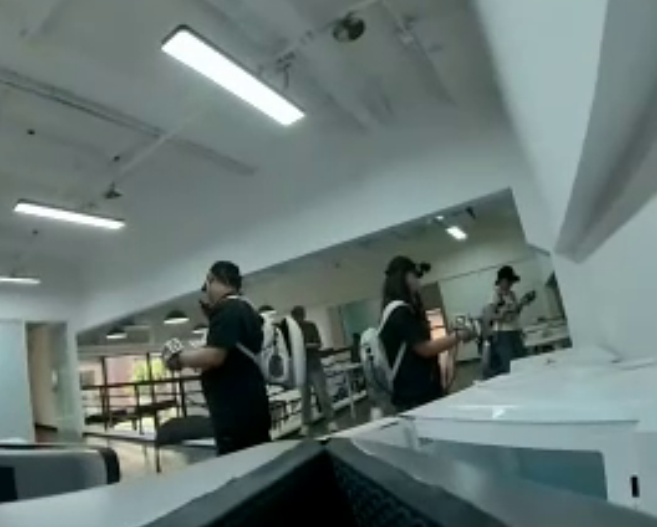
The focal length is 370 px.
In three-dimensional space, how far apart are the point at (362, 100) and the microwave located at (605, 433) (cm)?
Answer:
about 342.3 centimeters
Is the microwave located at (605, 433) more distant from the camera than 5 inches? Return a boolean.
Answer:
true
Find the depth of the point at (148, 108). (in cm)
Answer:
about 303.8 centimeters
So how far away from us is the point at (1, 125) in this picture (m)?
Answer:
about 2.761 meters
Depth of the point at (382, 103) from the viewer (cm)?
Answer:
about 338.5 centimeters
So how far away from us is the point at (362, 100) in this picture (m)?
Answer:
about 3.284 meters
